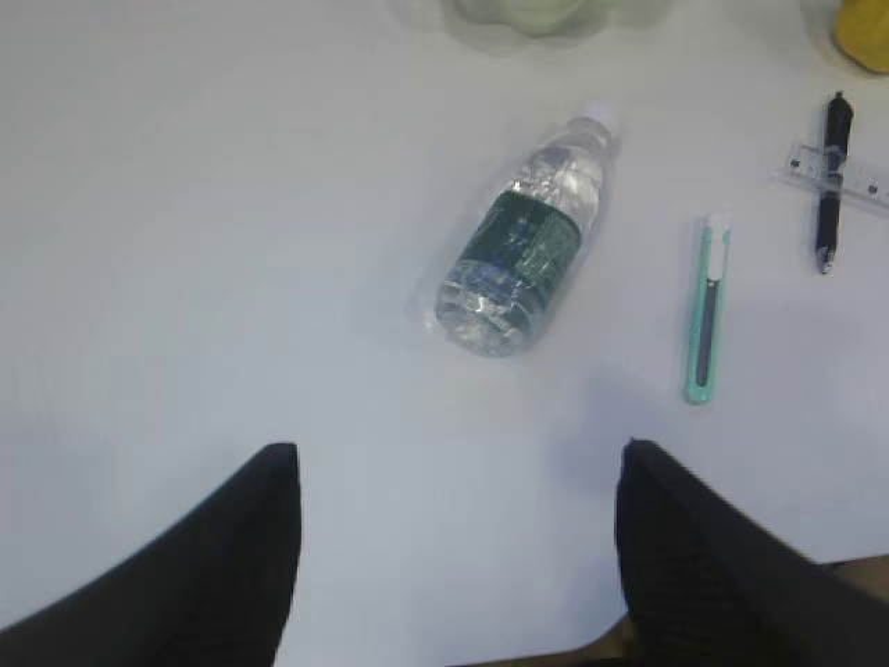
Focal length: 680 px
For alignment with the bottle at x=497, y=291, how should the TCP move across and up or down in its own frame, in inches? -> Right: 1.0 in; down: 2.0 in
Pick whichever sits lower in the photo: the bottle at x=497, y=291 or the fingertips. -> The fingertips
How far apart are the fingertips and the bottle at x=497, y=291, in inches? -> Approximately 10.2 in
